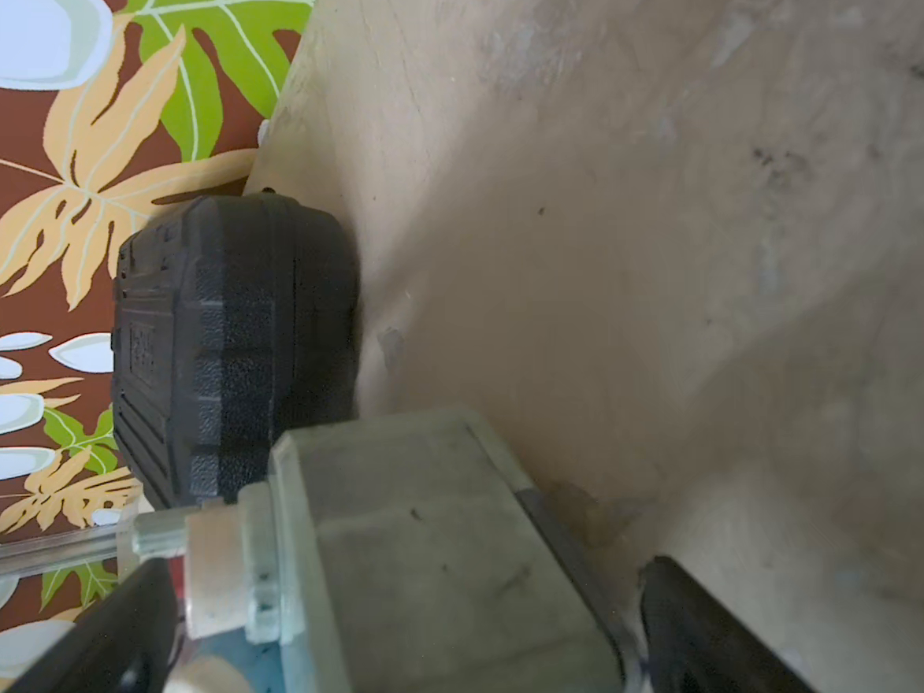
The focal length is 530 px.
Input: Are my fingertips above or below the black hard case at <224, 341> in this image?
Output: below
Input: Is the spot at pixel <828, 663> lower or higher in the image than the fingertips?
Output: lower
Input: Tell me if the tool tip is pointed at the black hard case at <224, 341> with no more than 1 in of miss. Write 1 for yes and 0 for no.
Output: 0
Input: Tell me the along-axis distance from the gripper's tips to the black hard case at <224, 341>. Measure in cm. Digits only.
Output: 10.1
